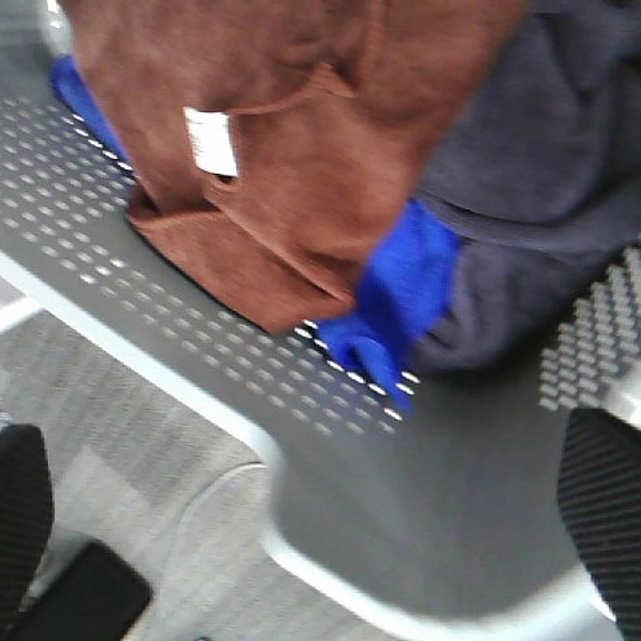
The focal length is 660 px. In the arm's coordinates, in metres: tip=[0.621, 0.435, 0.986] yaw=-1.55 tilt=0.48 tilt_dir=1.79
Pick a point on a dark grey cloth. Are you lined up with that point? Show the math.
Dark grey cloth: pixel (556, 172)
Spot straight below the gripper: (494, 203)
Error right in the image: about 0.021 m
Error up in the image: about 0.016 m
Image right, in the arm's axes = (cos(yaw), sin(yaw)) = (cos(-1.55), sin(-1.55)) = (0.021, -1.000)
Image up, in the arm's axes = (-sin(yaw), cos(yaw)) = (1.000, 0.021)
Move = error right * image right + error up * image up = 0.021 * (0.021, -1.000) + 0.016 * (1.000, 0.021) = (0.016, -0.021) m
Target = tip + move = (0.621, 0.435) + (0.016, -0.021) = (0.637, 0.414) m
Length of the move = sqrt(0.016^2 + (-0.021)^2) = 0.026 m
Lined up (within 0.02 m)? 0.026 >= 0.02, so no
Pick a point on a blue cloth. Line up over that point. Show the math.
Blue cloth: pixel (402, 293)
Spot straight below the gripper: (494, 203)
Error right in the image: about -0.033 m
Error up in the image: about -0.048 m
Image right, in the arm's axes = (cos(yaw), sin(yaw)) = (cos(-1.55), sin(-1.55)) = (0.021, -1.000)
Image up, in the arm's axes = (-sin(yaw), cos(yaw)) = (1.000, 0.021)
Move = error right * image right + error up * image up = -0.033 * (0.021, -1.000) + (-0.048) * (1.000, 0.021) = (-0.049, 0.032) m
Target = tip + move = (0.621, 0.435) + (-0.049, 0.032) = (0.572, 0.467) m
Length of the move = sqrt((-0.049)^2 + 0.032^2) = 0.059 m
Lined up before moving (within 0.02 m)? 0.059 >= 0.02, so no
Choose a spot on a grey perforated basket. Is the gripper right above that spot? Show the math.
Grey perforated basket: pixel (34, 172)
Spot straight below the gripper: (494, 203)
Error right in the image: about -0.207 m
Error up in the image: about -0.011 m, ignoring height (the point only appears above the landing spot because of the viewpoint)
Image right, in the arm's axes = (cos(yaw), sin(yaw)) = (cos(-1.55), sin(-1.55)) = (0.021, -1.000)
Image up, in the arm's axes = (-sin(yaw), cos(yaw)) = (1.000, 0.021)
Move = error right * image right + error up * image up = -0.207 * (0.021, -1.000) + (-0.011) * (1.000, 0.021) = (-0.015, 0.207) m
Target = tip + move = (0.621, 0.435) + (-0.015, 0.207) = (0.606, 0.642) m
Length of the move = sqrt((-0.015)^2 + 0.207^2) = 0.208 m
Lined up (within 0.02 m)? 0.208 >= 0.02, so no
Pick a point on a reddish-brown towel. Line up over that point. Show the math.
Reddish-brown towel: pixel (274, 135)
Spot straight below the gripper: (494, 203)
Error right in the image: about -0.094 m
Error up in the image: about 0.017 m
Image right, in the arm's axes = (cos(yaw), sin(yaw)) = (cos(-1.55), sin(-1.55)) = (0.021, -1.000)
Image up, in the arm's axes = (-sin(yaw), cos(yaw)) = (1.000, 0.021)
Move = error right * image right + error up * image up = -0.094 * (0.021, -1.000) + 0.017 * (1.000, 0.021) = (0.015, 0.094) m
Target = tip + move = (0.621, 0.435) + (0.015, 0.094) = (0.636, 0.529) m
Length of the move = sqrt(0.015^2 + 0.094^2) = 0.095 m
Lined up before moving (within 0.02 m)? 0.095 >= 0.02, so no
